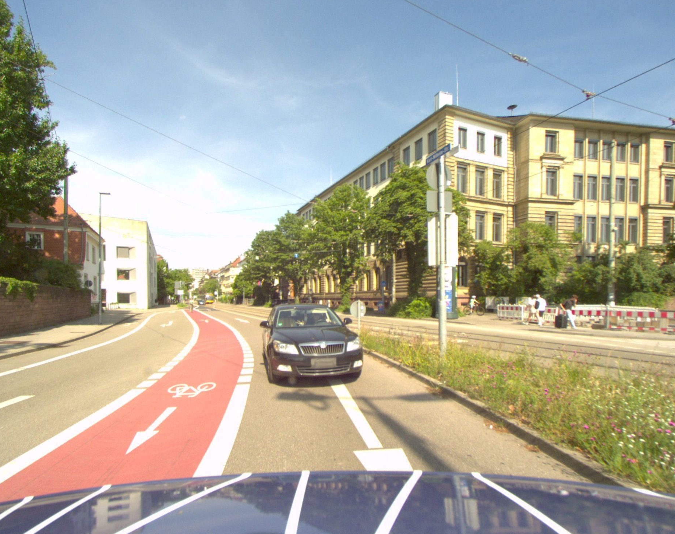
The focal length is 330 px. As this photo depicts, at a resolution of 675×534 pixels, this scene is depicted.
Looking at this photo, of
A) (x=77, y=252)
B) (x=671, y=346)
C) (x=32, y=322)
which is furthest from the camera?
(x=77, y=252)

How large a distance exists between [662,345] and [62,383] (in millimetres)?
18810

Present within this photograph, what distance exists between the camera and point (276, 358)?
555 centimetres

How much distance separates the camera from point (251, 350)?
10.5 meters

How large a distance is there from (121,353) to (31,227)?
25.0 meters

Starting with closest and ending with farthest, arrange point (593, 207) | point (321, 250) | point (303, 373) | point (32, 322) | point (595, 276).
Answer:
point (303, 373) → point (32, 322) → point (595, 276) → point (321, 250) → point (593, 207)

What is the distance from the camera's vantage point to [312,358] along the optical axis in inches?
214

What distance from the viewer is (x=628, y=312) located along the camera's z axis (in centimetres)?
2022

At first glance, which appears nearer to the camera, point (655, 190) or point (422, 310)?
point (422, 310)

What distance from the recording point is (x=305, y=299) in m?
65.1

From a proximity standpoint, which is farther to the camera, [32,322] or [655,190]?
[655,190]

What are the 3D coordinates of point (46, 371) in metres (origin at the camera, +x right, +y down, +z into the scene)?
(-7.49, 2.65, 7.59)

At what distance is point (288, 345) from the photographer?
18.1ft

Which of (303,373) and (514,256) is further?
(514,256)

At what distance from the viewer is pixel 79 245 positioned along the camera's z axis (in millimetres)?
27288

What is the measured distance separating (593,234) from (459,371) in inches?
1643

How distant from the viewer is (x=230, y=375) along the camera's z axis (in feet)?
23.0

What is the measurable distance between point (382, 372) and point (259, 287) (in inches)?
2866

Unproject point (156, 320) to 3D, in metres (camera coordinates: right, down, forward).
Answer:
(-14.73, 4.32, 25.28)

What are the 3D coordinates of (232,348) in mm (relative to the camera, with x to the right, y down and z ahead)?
(-3719, 2851, 11107)

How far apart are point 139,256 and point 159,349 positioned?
148ft

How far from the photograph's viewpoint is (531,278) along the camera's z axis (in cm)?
2780

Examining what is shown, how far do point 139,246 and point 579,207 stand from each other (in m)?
56.6
